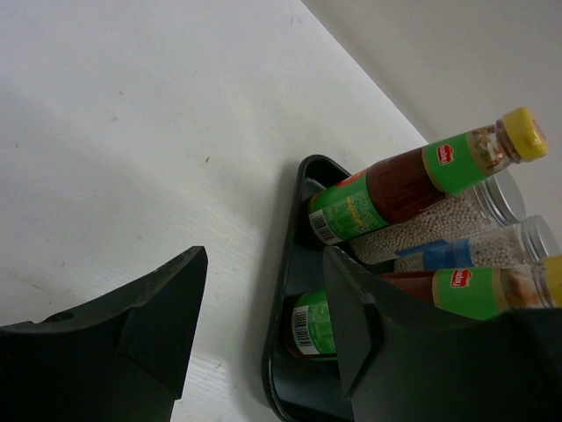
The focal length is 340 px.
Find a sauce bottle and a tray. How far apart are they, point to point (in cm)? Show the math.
Sauce bottle: at (392, 191), depth ≈ 25.3 cm
Tray: at (303, 389), depth ≈ 26.5 cm
Gap in the image plane ≈ 16.6 cm
Depth gap = 26.5 - 25.3 = 1.2 cm
Distance = √(gap in the image plane² + depth gap²) = √(16.6² + 1.2²) = 16.6 cm
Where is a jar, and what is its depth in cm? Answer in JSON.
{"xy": [490, 206], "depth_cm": 26.4}
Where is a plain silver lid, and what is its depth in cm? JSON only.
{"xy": [539, 241], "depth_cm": 29.5}
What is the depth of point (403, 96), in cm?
59.5
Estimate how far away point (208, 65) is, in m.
0.32
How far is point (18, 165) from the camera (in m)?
0.19
